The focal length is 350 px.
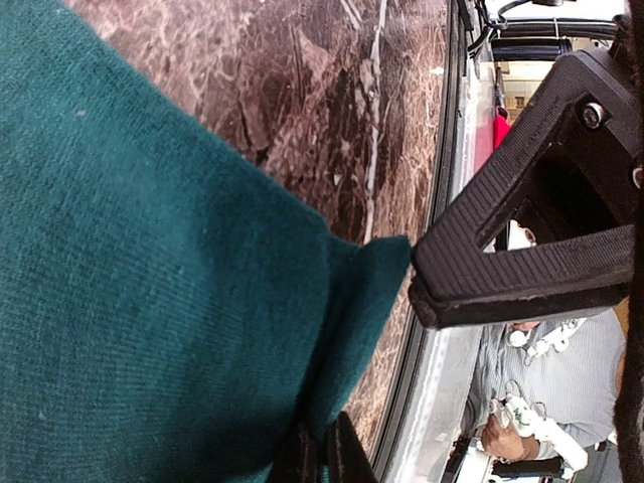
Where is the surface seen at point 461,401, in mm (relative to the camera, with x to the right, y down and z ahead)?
(233, 252, 474)

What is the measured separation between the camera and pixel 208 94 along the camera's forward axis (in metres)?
0.06

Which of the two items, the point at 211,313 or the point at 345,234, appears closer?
the point at 211,313

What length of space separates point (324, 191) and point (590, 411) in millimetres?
1137

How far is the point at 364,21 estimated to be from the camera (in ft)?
0.37

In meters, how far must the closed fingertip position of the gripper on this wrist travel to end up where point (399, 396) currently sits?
0.11

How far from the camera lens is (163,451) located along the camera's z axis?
52 mm

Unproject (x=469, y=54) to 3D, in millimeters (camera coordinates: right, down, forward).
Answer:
(181, -218, 333)

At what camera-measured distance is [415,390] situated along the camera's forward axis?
21.0cm

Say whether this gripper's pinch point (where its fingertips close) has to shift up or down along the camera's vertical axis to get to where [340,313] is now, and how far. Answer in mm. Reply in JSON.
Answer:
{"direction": "up", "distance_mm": 33}

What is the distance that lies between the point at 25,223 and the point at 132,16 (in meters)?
0.04

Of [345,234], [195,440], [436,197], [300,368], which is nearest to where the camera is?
[195,440]

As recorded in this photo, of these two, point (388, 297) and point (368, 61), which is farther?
point (368, 61)

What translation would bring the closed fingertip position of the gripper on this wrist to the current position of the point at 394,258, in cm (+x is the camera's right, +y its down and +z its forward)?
(2.0, -4.8, 0.3)

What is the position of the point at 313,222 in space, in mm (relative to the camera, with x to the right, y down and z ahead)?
(0, -5, 84)

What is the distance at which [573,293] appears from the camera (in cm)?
6.3

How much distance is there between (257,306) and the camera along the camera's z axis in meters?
0.07

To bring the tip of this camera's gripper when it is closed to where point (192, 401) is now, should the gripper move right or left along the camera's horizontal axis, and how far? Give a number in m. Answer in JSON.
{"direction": "left", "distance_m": 0.025}

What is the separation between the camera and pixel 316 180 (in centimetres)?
9.4

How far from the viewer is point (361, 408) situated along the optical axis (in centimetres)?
13.7

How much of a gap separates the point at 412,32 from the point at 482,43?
1.016 feet

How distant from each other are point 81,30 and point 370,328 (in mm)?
91

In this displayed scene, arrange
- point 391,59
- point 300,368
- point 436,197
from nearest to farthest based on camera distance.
1. point 300,368
2. point 391,59
3. point 436,197

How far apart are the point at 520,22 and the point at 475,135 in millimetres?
463

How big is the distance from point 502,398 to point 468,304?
3.227 feet

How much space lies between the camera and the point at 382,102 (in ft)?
0.42
